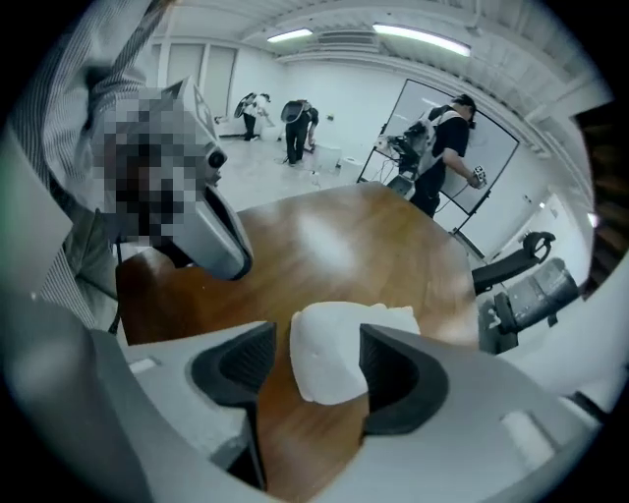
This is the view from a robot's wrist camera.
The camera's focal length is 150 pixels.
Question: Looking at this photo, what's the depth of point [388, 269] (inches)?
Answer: The camera is 11.1 in from point [388, 269].

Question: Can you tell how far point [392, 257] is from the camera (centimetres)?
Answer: It's about 31.2 cm away.

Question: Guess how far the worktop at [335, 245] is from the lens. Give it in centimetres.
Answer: That's 28.6 cm.

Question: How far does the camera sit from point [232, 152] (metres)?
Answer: It's 2.644 m away.

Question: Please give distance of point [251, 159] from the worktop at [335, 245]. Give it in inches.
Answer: Roughly 125.8 in.

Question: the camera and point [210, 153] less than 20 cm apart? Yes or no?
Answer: yes

